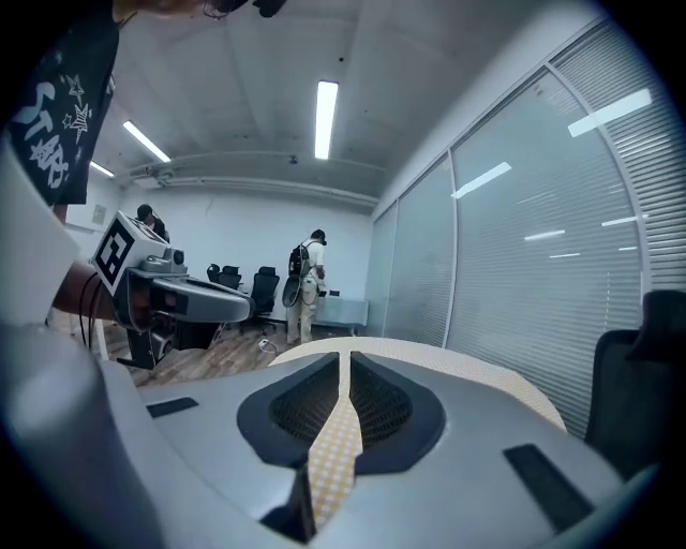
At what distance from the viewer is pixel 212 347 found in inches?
62.28

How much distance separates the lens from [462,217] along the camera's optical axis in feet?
3.300

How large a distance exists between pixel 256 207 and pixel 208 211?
4.104 ft

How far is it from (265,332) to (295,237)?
1855 mm

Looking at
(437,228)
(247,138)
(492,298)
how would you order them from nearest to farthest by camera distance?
(492,298), (437,228), (247,138)

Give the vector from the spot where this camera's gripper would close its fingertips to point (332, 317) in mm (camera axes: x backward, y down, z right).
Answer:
(-2645, 731, -180)

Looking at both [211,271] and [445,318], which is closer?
[445,318]

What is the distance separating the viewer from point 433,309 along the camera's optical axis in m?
1.208

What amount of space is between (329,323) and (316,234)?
154.3cm

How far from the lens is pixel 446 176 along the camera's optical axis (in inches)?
46.55

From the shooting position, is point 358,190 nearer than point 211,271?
No

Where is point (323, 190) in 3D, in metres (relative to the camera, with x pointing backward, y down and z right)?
(-2.795, -1.530, -0.377)

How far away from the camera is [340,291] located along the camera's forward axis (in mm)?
3081

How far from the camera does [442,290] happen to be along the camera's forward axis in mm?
1152

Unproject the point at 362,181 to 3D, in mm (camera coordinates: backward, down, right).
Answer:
(-3203, -1962, 414)

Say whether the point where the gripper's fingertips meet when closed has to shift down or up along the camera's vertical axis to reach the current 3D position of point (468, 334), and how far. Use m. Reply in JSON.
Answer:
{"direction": "down", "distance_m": 0.330}

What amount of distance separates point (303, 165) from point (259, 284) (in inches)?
99.27

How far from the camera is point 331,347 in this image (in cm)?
70.9

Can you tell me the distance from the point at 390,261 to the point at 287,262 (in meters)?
1.943

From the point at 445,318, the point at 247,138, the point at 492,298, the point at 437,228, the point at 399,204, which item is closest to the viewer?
the point at 492,298

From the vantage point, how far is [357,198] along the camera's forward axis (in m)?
2.949

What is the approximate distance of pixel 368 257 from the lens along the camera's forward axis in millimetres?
3199

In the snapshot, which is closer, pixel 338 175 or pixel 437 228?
pixel 437 228

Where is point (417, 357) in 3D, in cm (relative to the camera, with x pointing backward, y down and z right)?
(-67.8, 40.2, 35.1)

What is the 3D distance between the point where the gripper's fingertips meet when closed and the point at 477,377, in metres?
0.732

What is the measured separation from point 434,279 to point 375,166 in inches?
86.39

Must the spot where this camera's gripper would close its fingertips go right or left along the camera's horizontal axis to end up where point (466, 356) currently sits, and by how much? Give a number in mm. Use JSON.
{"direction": "right", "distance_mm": 665}
